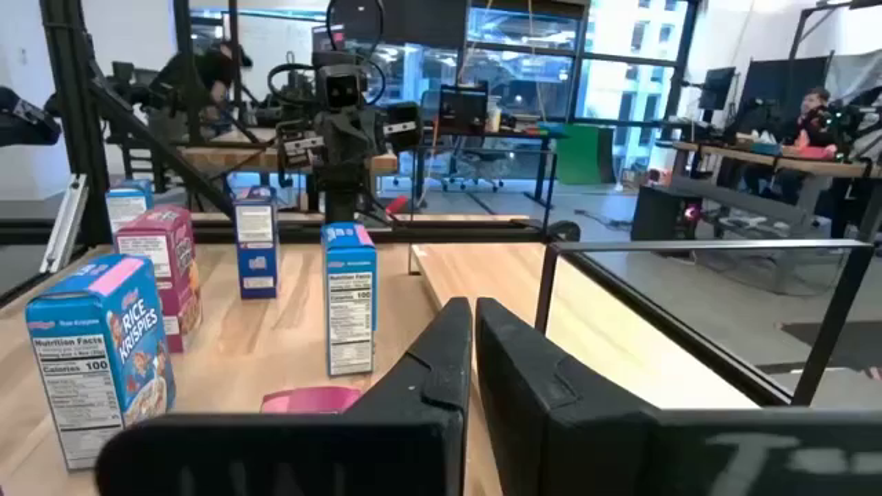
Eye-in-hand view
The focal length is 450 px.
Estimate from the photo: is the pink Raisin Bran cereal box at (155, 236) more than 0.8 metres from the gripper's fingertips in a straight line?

No

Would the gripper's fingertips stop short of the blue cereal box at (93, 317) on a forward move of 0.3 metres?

No

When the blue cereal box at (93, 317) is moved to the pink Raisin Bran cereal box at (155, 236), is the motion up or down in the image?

up

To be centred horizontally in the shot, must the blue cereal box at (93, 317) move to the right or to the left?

right

